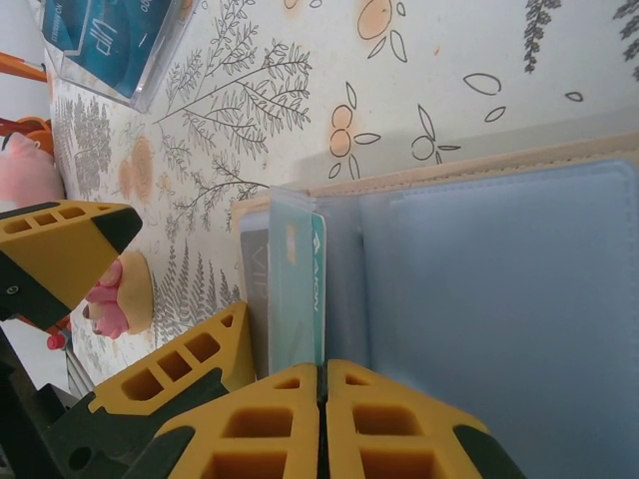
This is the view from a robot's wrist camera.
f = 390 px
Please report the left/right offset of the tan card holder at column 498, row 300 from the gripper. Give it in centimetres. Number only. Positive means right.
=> +4
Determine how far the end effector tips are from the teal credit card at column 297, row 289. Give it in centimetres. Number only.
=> 3
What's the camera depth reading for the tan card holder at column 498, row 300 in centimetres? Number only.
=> 9
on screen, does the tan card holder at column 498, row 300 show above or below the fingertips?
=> above
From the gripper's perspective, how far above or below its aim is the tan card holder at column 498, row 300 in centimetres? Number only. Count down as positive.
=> -2
